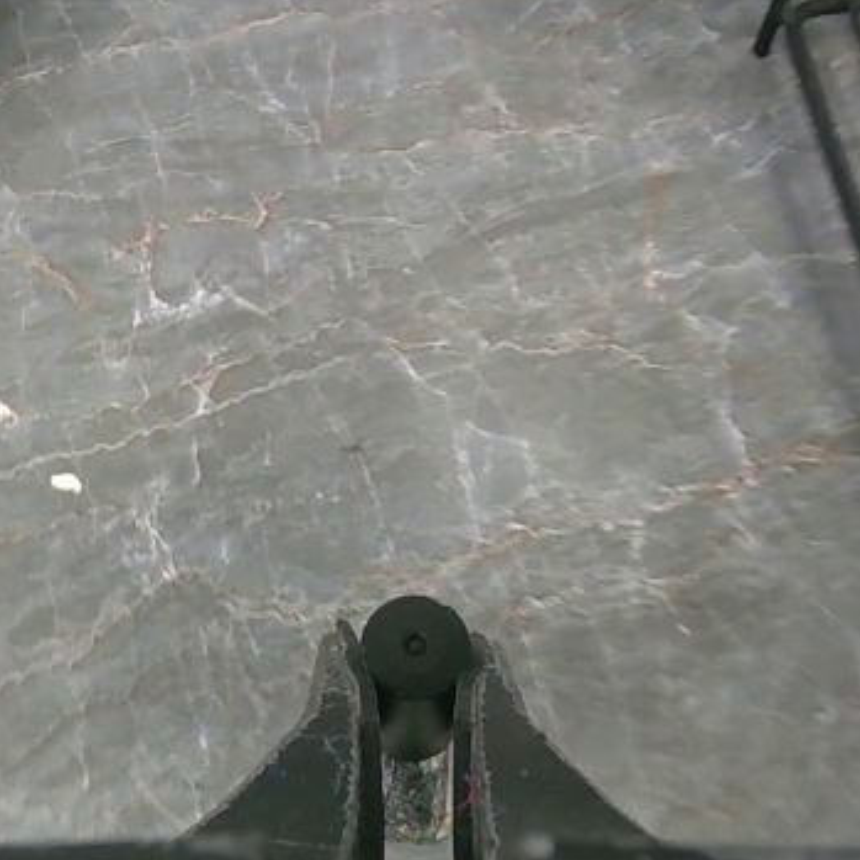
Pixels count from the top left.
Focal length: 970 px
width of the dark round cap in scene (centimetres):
1.4
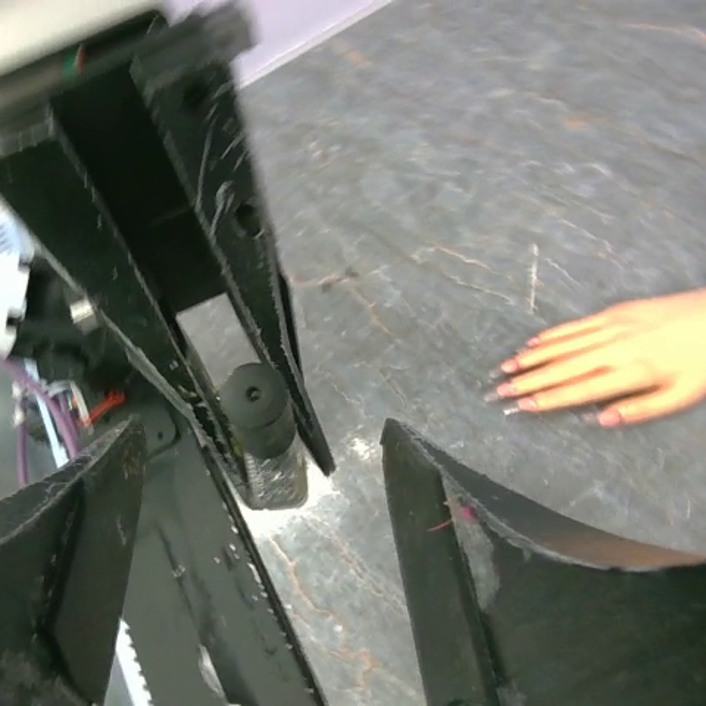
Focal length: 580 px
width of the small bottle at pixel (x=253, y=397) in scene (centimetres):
1.7
